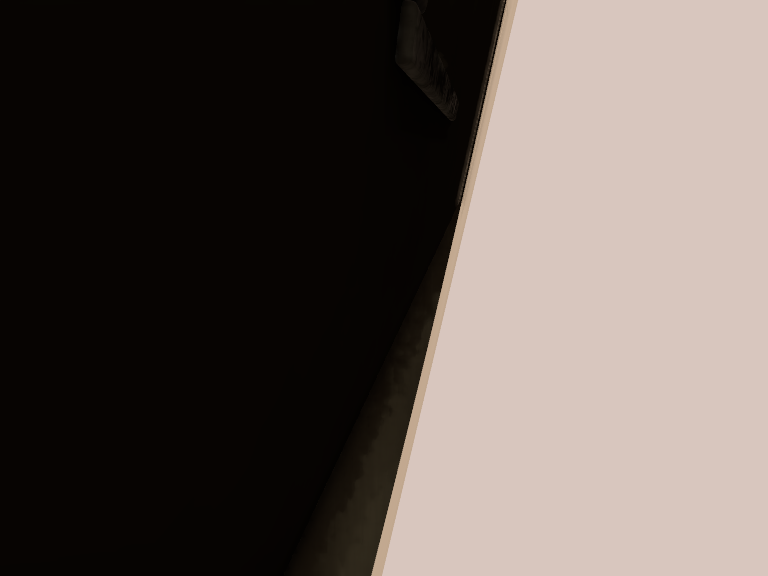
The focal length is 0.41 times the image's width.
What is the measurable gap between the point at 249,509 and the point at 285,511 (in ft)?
0.30

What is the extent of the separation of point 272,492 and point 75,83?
28.6 centimetres

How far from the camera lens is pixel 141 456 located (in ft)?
0.42

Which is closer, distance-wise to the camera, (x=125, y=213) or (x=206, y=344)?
(x=125, y=213)

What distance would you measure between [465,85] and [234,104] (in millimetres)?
1144

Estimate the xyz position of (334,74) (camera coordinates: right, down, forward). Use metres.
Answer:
(-0.031, -0.135, 0.210)

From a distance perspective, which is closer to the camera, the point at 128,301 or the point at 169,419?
the point at 128,301

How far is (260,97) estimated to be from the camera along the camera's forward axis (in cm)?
14.8

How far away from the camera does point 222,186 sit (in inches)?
5.45

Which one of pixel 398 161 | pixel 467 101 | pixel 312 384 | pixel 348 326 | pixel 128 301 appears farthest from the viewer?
pixel 467 101

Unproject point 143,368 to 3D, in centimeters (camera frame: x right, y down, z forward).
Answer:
(-8.8, 2.9, 12.1)

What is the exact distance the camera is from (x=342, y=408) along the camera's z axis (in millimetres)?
439

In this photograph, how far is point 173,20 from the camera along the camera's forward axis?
102 millimetres

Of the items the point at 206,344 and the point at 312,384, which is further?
the point at 312,384

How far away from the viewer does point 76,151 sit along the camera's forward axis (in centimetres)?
8.6

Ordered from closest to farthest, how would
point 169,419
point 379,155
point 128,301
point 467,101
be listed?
point 128,301, point 169,419, point 379,155, point 467,101

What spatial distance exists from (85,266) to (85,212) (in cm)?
1.5

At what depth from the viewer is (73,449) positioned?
0.10m

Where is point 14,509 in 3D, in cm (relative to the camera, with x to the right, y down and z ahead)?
(-10.1, 6.1, 9.1)

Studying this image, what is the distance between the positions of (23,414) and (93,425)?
2.3cm

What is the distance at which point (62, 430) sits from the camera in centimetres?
9.8

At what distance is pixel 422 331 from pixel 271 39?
0.75m

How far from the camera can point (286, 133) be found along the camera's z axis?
0.570 feet
